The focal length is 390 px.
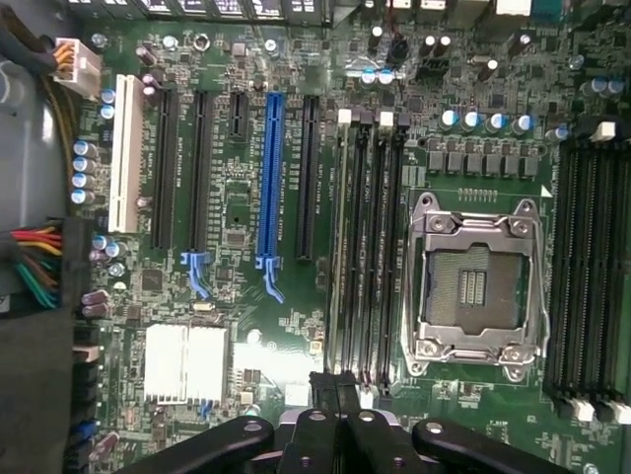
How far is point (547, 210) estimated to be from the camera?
21.7cm

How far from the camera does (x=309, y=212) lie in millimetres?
219

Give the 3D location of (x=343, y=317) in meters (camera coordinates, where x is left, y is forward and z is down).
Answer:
(-0.016, 0.219, 0.043)

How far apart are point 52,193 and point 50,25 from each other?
90 millimetres

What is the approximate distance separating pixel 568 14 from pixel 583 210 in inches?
4.25

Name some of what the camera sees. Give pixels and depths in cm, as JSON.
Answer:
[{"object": "ram", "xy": [337, 270], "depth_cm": 21.9}, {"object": "socket", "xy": [478, 286], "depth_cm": 21.6}]

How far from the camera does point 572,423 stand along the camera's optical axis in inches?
8.57

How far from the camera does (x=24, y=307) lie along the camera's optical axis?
0.195 meters

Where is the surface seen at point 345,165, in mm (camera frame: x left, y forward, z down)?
(-17, 216, -42)

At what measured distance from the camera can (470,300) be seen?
0.708 ft

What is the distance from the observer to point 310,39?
220 mm

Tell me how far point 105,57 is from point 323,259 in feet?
0.565

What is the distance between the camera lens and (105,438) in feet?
0.742

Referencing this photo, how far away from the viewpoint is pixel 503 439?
21.9 cm

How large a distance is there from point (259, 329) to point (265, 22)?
0.573 ft
